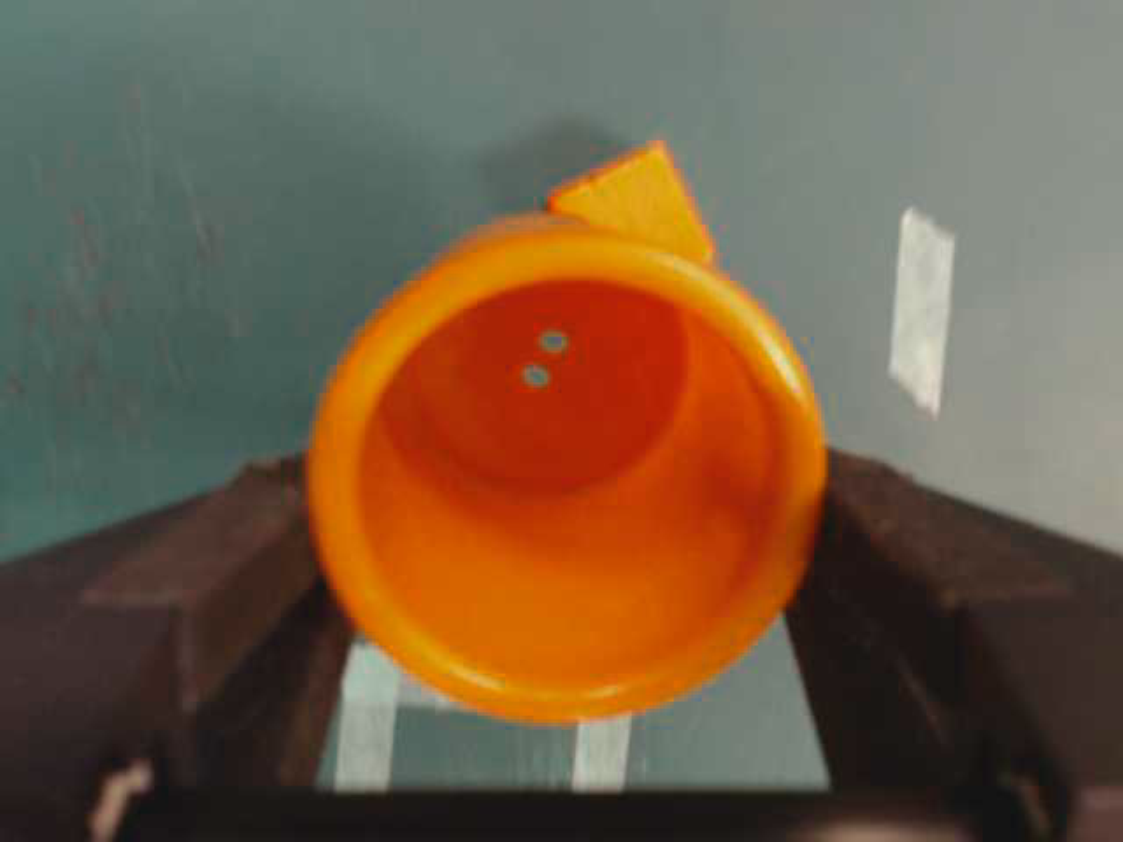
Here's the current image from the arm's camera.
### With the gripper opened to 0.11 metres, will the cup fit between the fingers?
yep

